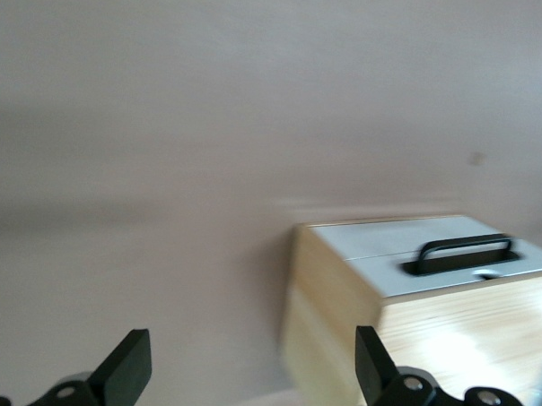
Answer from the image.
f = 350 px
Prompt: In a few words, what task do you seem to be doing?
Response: Possibly reaching for a wooden box

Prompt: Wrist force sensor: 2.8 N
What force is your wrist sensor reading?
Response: My wrist sensor is reading 2.8 N.

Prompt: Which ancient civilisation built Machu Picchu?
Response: Machu Picchu was built by the Inca in the 15th century.

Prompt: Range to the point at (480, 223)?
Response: 58.3 centimeters.

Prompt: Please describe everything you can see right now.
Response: A light wooden box with a pale grey top and a black handle sits at the right of the view, against a plain, pale background. Two dark gripper fingers reach in from the bottom edge, one at the left and one in front of the box. The rest of the view is empty apart from soft shadows and a faint mark on the background.

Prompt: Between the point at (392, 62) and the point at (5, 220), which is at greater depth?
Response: The point at (392, 62).

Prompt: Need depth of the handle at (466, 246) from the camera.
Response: 42.2 centimeters.

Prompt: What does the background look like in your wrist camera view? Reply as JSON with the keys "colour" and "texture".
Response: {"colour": "pale greyish beige", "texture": "smooth and plain"}

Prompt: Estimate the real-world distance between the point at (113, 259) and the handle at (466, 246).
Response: 44.1 centimeters.

